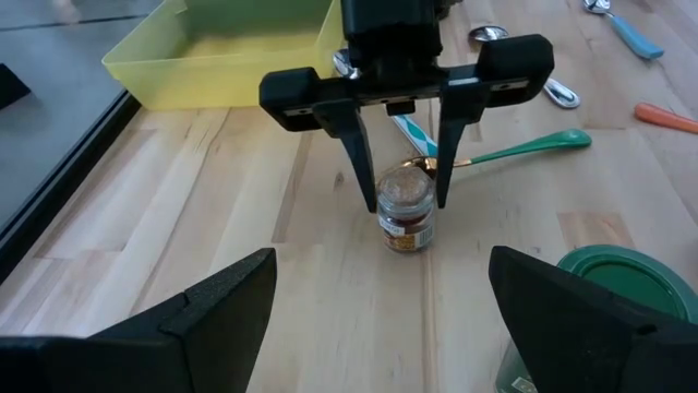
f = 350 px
Input: Any idea how wide the small spice jar at column 406, row 186 is?
Output: ~4 centimeters
Input: length the small spice jar at column 406, row 186 please
Output: ~6 centimeters
Input: which is deeper the teal handle at column 646, row 49 or the small spice jar at column 406, row 186
Output: the teal handle
